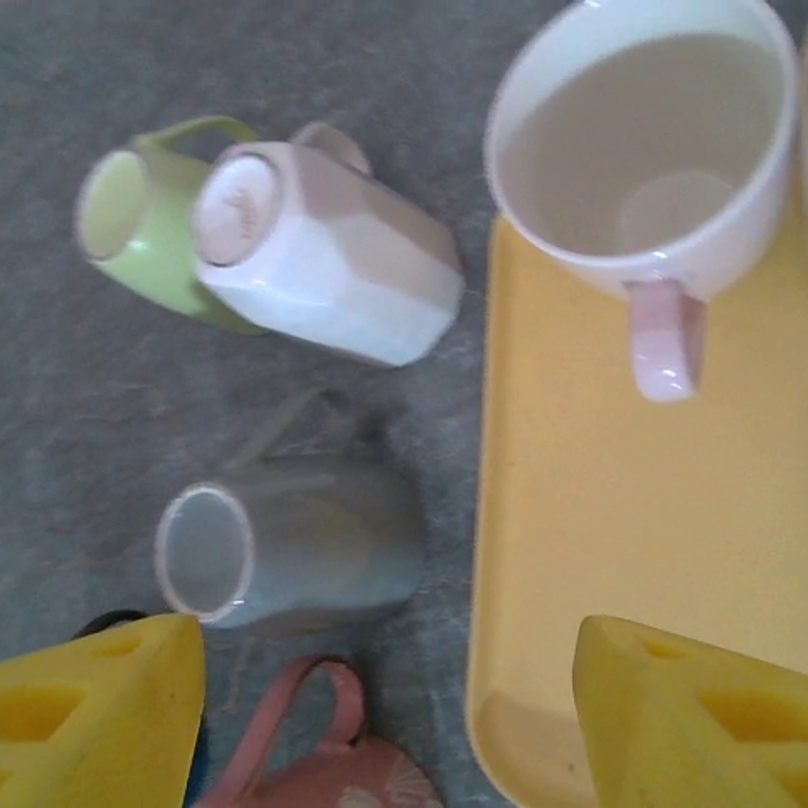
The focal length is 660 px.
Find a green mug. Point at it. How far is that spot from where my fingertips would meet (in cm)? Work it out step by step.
Where the fingertips would meet: at (391, 646), depth ≈ 9.3 cm
Green mug: at (137, 197), depth ≈ 30.0 cm
Ahead = object depth - fingertip depth = 30.0 - 9.3 = 20.7 cm
Right of the fingertips ≈ -11.6 cm
Down from the fingertips ≈ -12.7 cm
Distance = √(ahead² + right² + down²) = √(20.7² + (-11.6)² + (-12.7)²) = 26.9 cm
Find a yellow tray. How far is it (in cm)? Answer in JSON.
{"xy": [743, 517], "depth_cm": 24.0}
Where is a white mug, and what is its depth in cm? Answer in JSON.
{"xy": [642, 127], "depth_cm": 22.6}
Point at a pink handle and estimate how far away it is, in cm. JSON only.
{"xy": [238, 781], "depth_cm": 24.2}
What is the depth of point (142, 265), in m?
0.31
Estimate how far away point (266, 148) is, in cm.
24.6
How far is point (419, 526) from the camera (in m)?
0.31
